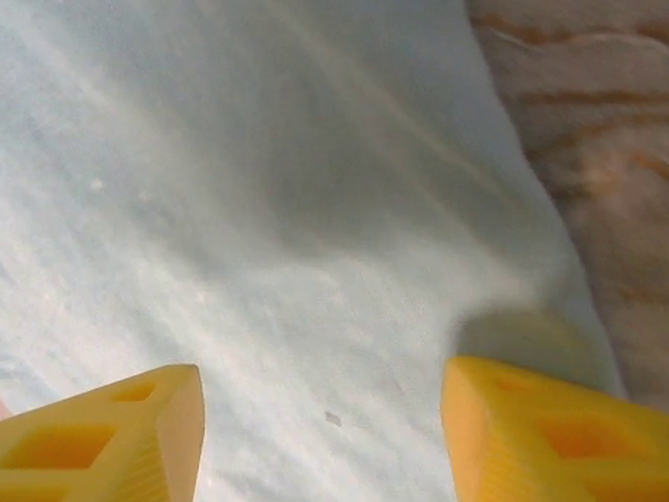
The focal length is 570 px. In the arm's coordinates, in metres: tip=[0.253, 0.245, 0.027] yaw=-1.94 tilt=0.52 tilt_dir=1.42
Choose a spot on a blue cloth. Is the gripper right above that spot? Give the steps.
Blue cloth: at (180, 116)
Going straight down, the gripper lands at: (360, 328)
Offset right in the picture: about -0.035 m
Offset up in the picture: about 0.037 m
Picture right, in the arm's axes = (cos(yaw), sin(yaw)) = (cos(-1.94), sin(-1.94)) = (-0.361, -0.933)
Picture up, in the arm's axes = (-sin(yaw), cos(yaw)) = (0.933, -0.361)
Move = offset right * picture right + offset up * picture up = -0.035 * (-0.361, -0.933) + 0.037 * (0.933, -0.361) = (0.047, 0.019) m
New position = tip + move = (0.253, 0.245) + (0.047, 0.019) = (0.300, 0.264) m
Length of the move = sqrt(0.047^2 + 0.019^2) = 0.051 m
Lined up (within 0.02 m)? 0.051 >= 0.02, so no
